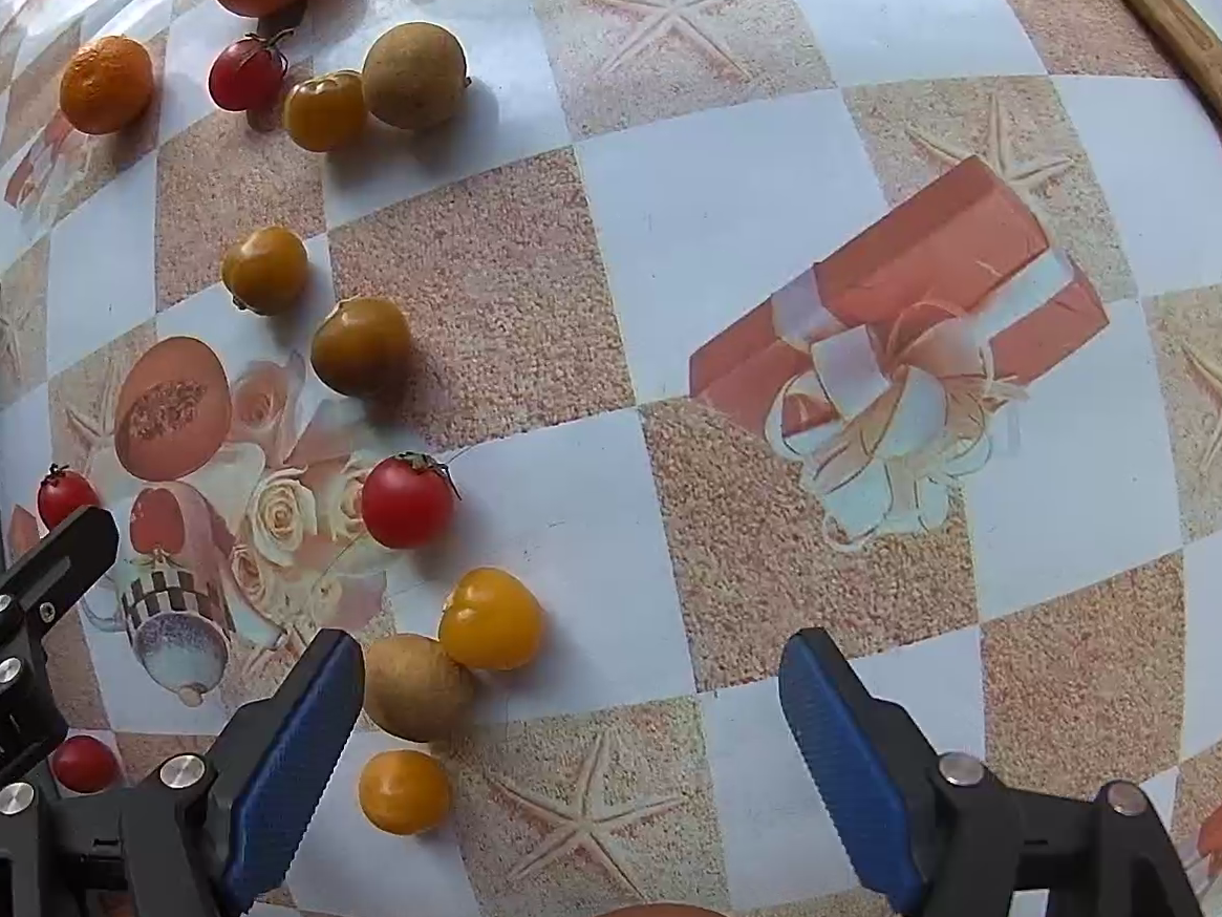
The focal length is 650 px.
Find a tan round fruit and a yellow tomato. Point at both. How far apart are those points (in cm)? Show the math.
Tan round fruit: pixel (413, 68), depth: about 12.0 cm
Yellow tomato: pixel (494, 622), depth: about 12.3 cm
Gap across the image: about 12.0 cm
Depth gap = 12.3 - 12.0 = 0.3 cm
Total distance = sqrt(gap across the image^2 + depth gap^2) = sqrt(12.0^2 + 0.3^2) = 12.0 cm
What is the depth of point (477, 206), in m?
0.14
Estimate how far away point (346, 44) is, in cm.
14.8
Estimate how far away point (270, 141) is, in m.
0.15
